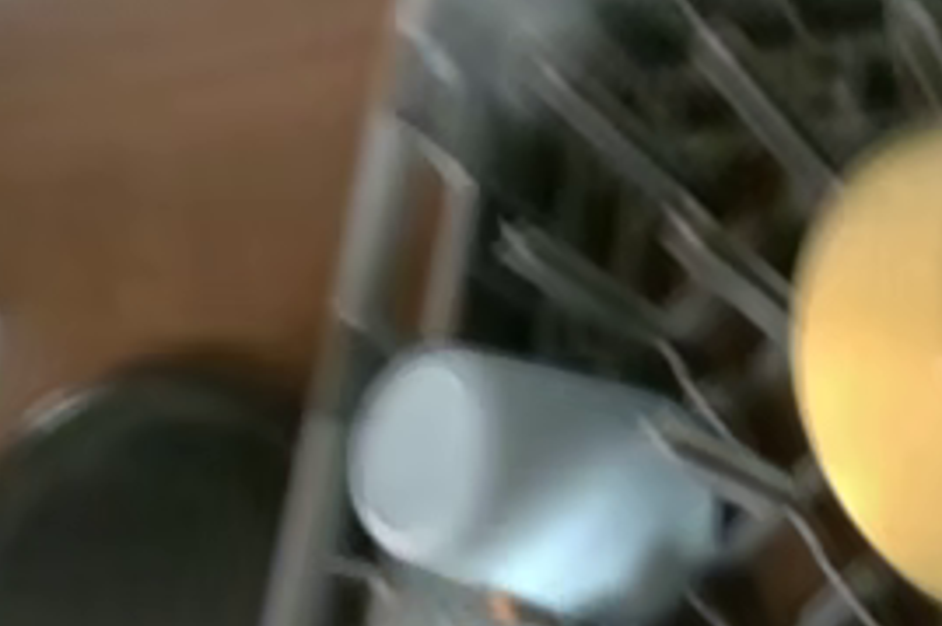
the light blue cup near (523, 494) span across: 60 millimeters
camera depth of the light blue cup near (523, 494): 288 millimeters
